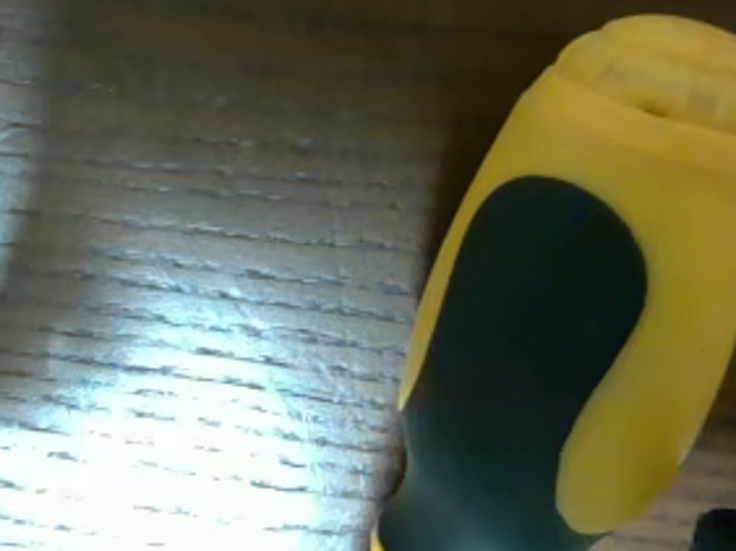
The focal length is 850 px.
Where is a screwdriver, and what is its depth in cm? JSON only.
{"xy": [619, 220], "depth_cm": 7.1}
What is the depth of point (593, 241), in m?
0.073
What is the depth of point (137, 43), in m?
0.097
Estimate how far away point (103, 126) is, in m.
0.101
